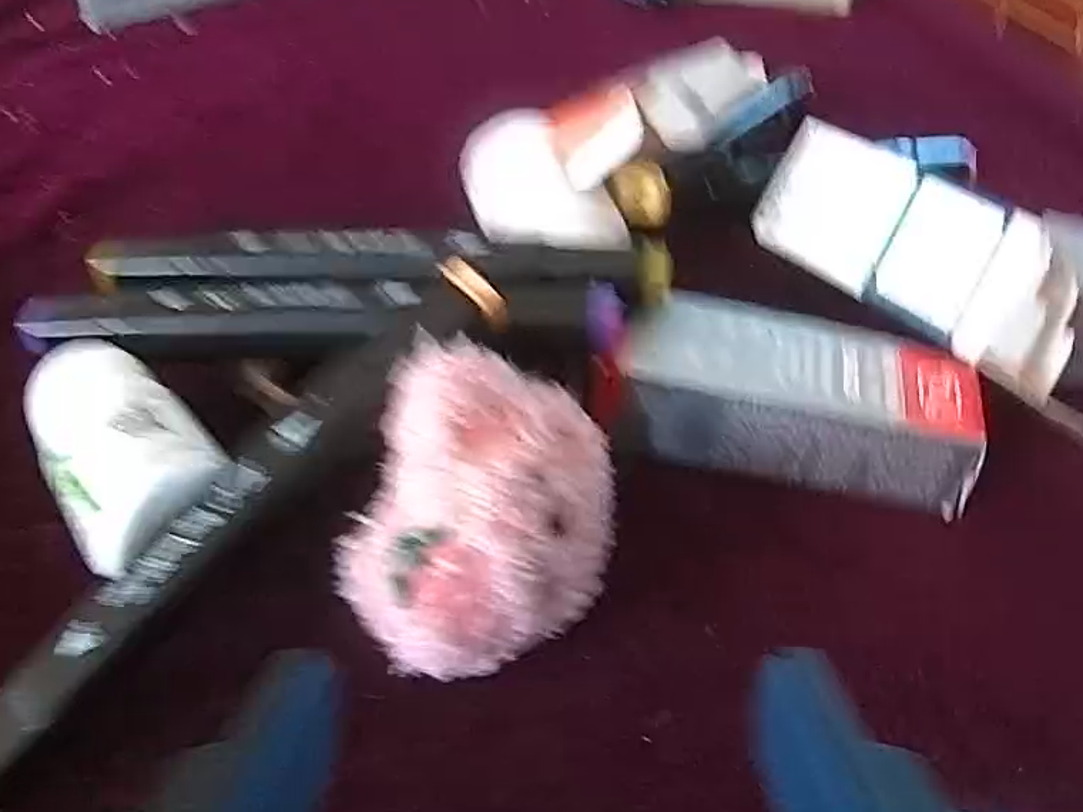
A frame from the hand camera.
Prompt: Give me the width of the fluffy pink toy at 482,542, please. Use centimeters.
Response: Approx. 4.3 centimeters

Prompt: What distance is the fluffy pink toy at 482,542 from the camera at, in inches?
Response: Approx. 5.7 inches

